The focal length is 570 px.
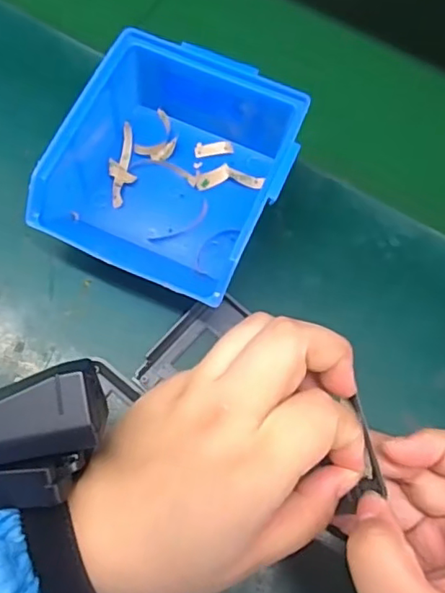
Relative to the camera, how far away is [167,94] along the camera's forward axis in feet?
1.192

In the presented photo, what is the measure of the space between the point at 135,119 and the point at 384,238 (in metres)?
0.185

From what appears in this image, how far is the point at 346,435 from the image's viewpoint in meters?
0.232

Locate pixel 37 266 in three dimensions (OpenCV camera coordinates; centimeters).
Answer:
(-11.5, -1.9, 34.3)

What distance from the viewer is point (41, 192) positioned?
0.302 metres

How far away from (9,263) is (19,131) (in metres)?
0.094

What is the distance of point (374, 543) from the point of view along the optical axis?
0.220 m

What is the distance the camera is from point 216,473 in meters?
0.210

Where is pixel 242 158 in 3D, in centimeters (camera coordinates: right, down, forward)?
(1.3, -9.4, 37.9)

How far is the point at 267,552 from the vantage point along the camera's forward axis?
9.01 inches

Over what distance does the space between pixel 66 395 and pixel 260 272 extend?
0.169 meters

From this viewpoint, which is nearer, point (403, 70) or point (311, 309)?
point (311, 309)

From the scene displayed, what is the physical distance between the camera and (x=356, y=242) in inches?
14.63

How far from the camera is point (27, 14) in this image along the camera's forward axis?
1.342ft

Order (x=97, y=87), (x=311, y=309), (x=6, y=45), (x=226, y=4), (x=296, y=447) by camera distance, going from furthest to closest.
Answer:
(x=226, y=4) > (x=6, y=45) > (x=311, y=309) > (x=97, y=87) > (x=296, y=447)

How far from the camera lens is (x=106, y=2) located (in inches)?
16.59

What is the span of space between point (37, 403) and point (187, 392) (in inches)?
2.35

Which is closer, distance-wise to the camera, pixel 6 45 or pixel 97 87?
pixel 97 87

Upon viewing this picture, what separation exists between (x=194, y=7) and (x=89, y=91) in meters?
0.181

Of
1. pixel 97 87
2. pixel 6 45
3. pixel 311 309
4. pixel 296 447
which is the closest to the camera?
pixel 296 447

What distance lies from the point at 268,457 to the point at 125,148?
0.781ft

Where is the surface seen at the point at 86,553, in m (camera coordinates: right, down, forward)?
(-0.053, 0.100, 0.222)

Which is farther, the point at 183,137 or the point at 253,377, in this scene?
the point at 183,137
